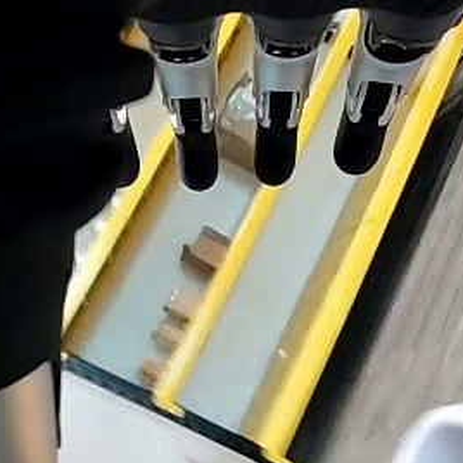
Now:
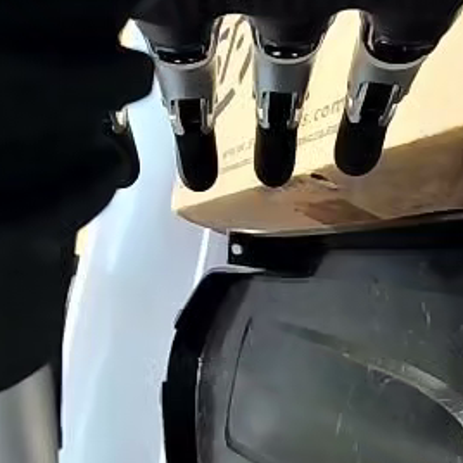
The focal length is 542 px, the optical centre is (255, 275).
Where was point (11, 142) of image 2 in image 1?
on the gripper
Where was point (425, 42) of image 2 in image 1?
on the gripper
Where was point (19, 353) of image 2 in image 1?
on the gripper
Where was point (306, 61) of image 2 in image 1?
on the gripper
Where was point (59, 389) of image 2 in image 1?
on the gripper
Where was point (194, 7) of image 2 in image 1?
on the gripper
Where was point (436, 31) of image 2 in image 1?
on the gripper
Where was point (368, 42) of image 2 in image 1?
on the gripper
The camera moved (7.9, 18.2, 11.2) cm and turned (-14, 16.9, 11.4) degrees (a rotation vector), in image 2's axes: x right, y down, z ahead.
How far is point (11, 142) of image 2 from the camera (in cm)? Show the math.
Same point in image 1: it moves with the camera, so can't triangulate
Depth ≈ 5.1 cm
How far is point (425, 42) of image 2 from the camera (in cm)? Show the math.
Same point in image 1: it moves with the camera, so can't triangulate
Depth ≈ 10.2 cm
